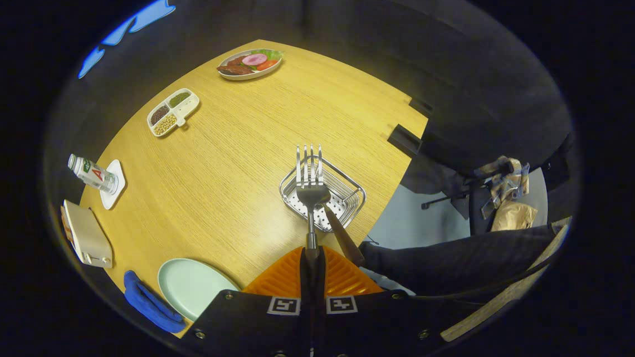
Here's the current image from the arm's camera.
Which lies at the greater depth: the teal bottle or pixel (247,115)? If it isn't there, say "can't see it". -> can't see it
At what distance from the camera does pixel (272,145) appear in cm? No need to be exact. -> 35 cm
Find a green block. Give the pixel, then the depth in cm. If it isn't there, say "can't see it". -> can't see it
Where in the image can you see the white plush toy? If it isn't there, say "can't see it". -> can't see it
